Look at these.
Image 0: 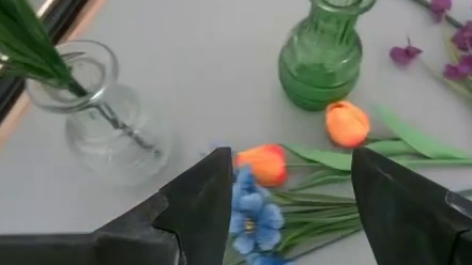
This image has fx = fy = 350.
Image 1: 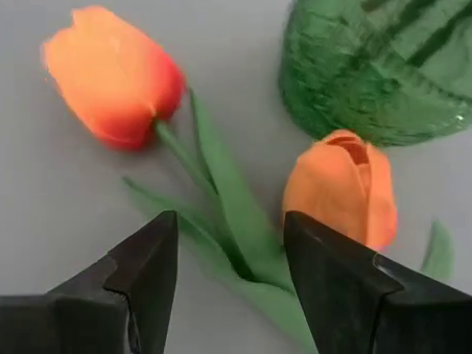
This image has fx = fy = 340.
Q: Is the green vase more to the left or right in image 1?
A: right
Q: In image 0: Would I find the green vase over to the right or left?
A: right
